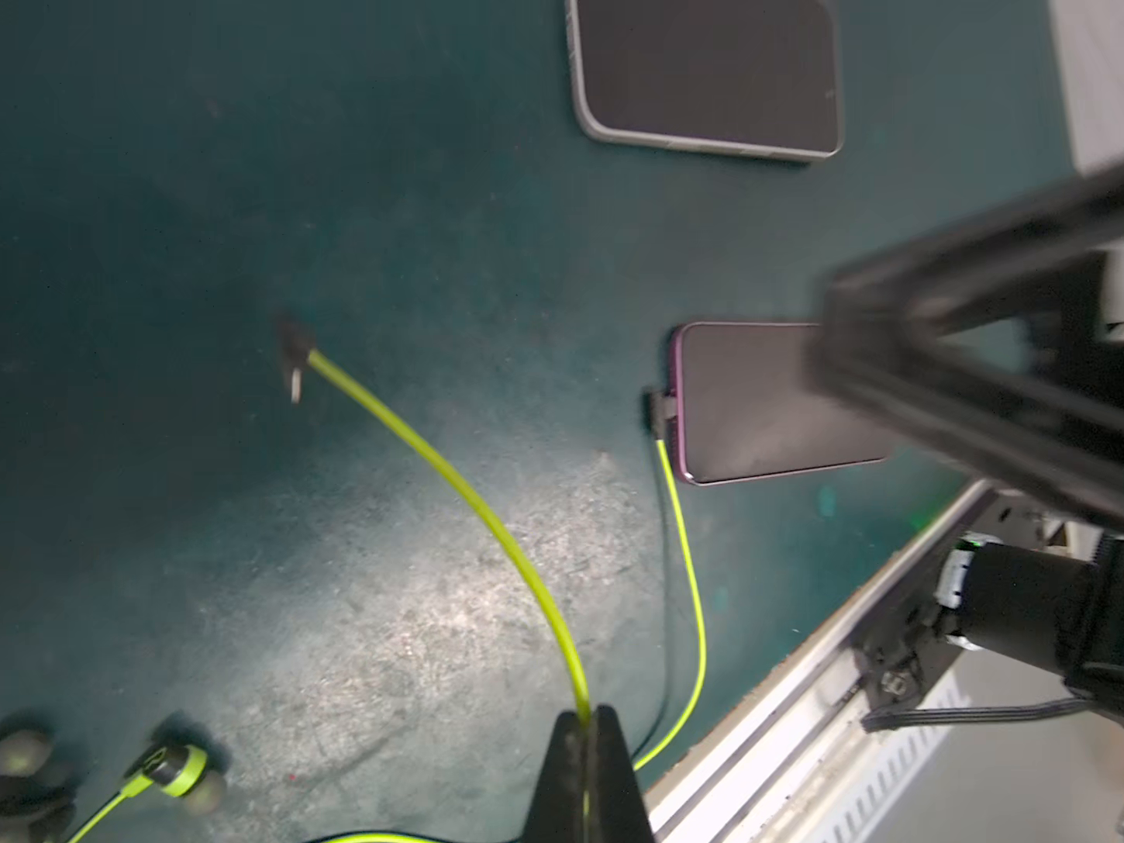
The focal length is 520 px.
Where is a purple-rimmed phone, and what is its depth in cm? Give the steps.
Pixel: (755, 412)
Opposite edges: (755, 321), (776, 476)
Size in the image = sqrt((776 - 755)^2 + (476 - 321)^2) = 156 px
True size ≈ 7.4 cm
Depth = focal length * true size / size in the image = 520 * 7.4 / 156 = 24.7 cm
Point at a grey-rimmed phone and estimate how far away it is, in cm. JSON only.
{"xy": [711, 77], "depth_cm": 23.6}
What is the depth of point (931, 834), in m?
0.351
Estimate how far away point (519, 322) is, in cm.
20.6
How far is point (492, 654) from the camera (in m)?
0.209
